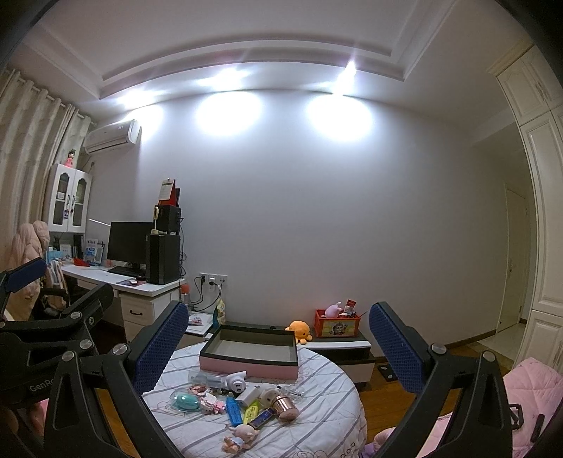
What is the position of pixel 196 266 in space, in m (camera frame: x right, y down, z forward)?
(-0.676, 0.209, 1.734)

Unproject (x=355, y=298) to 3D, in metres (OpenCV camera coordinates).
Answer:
(0.662, 0.485, 1.704)

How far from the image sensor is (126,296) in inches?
46.58

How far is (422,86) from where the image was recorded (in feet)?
4.266

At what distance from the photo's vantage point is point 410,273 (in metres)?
1.698

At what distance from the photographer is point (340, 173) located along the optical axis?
1.730 metres

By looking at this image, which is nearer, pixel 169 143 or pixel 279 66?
pixel 279 66

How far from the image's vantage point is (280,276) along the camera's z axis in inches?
67.68

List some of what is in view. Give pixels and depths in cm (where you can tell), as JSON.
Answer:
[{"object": "low cabinet", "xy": [348, 347], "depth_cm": 131.0}, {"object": "orange plush", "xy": [299, 329]}, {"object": "pink box", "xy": [250, 366], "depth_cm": 52.3}, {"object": "red crate", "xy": [338, 326], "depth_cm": 148.6}, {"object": "teal case", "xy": [187, 402], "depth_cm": 34.3}]

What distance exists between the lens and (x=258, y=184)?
5.703 ft

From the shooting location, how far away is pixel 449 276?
168.1cm

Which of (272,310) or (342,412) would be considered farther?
(272,310)

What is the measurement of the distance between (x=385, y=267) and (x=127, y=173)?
2.644 meters

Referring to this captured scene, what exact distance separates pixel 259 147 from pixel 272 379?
1718 mm

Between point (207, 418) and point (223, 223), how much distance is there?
5.025 feet

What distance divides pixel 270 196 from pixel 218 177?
48.2 cm

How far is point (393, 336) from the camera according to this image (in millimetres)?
88

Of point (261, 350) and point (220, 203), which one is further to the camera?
point (220, 203)
